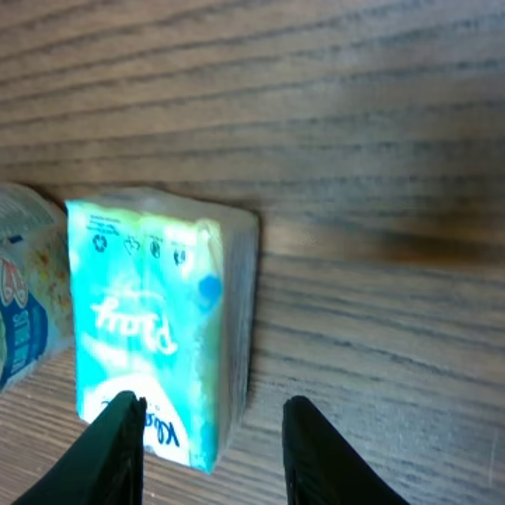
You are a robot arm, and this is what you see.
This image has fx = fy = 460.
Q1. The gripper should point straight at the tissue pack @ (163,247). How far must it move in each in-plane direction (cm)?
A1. 1.5 left, then 2.7 up

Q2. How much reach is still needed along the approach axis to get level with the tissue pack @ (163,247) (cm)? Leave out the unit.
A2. 2.7

